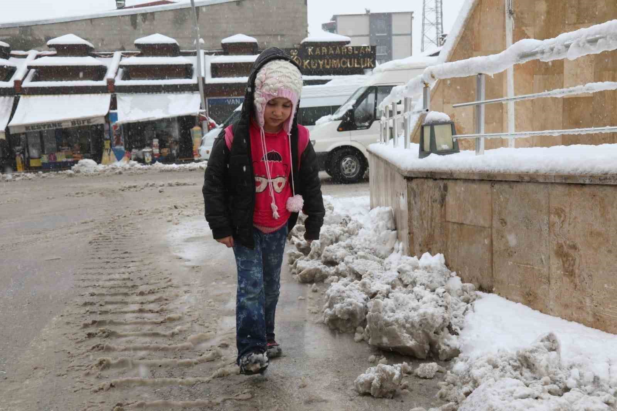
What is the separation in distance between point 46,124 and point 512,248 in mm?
27015

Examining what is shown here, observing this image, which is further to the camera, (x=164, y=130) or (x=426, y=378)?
(x=164, y=130)

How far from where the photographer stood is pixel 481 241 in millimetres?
4191

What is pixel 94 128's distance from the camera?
95.0 ft

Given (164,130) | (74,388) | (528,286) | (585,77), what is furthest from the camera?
(164,130)

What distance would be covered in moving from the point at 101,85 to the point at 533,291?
92.0ft

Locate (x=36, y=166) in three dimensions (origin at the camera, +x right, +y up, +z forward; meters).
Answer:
(-13.51, 1.94, 28.03)

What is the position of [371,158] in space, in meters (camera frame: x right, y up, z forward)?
(0.98, 0.73, 8.83)

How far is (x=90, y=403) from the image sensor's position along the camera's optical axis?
3.04m

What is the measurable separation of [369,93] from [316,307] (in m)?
9.41

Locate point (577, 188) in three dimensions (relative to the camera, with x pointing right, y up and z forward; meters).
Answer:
(1.64, 0.10, 3.45)

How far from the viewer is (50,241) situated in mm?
7840

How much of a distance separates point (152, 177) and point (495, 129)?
13323mm

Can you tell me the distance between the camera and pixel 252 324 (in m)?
3.32

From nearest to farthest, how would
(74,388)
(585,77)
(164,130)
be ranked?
(74,388)
(585,77)
(164,130)

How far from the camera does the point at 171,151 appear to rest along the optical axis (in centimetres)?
2900

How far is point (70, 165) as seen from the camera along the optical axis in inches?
1118

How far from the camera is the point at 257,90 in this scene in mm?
3283

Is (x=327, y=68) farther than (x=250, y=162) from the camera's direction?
Yes

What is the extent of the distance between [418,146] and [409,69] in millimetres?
7354

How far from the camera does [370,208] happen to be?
27.6 ft

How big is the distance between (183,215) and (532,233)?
22.8 feet

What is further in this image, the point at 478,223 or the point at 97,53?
the point at 97,53
